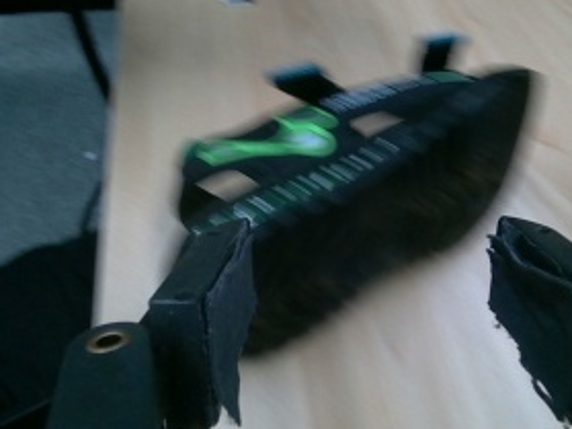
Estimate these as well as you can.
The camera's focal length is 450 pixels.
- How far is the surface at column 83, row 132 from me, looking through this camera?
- ~117.9 centimeters
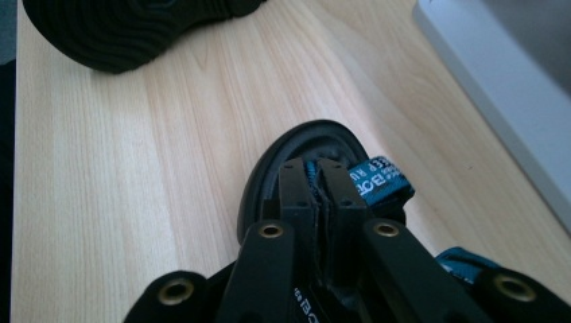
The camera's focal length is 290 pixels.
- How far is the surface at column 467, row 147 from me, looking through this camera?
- ~20.1 centimeters
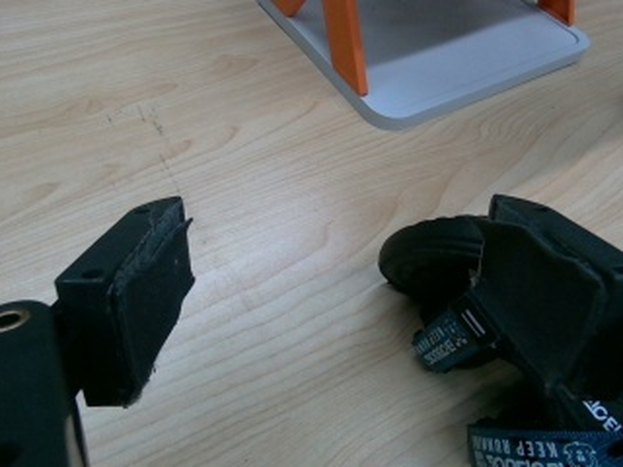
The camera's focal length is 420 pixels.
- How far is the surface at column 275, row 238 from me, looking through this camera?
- ~24.5 centimeters
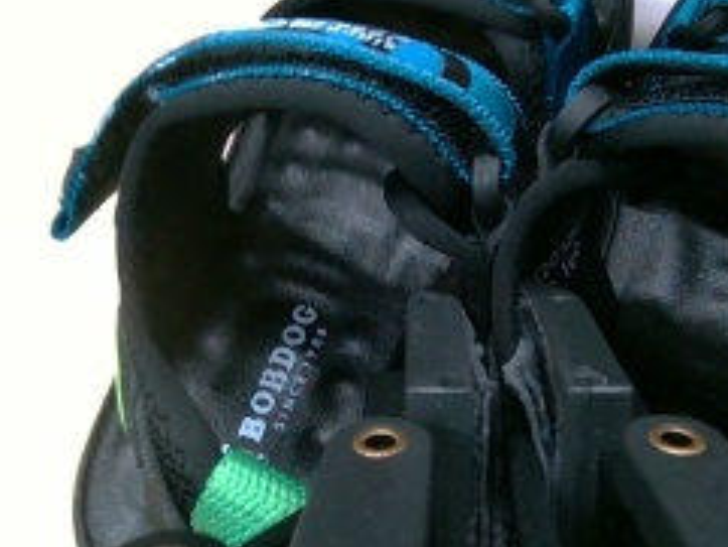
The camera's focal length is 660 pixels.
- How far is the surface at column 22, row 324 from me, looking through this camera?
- ~21.7 centimeters
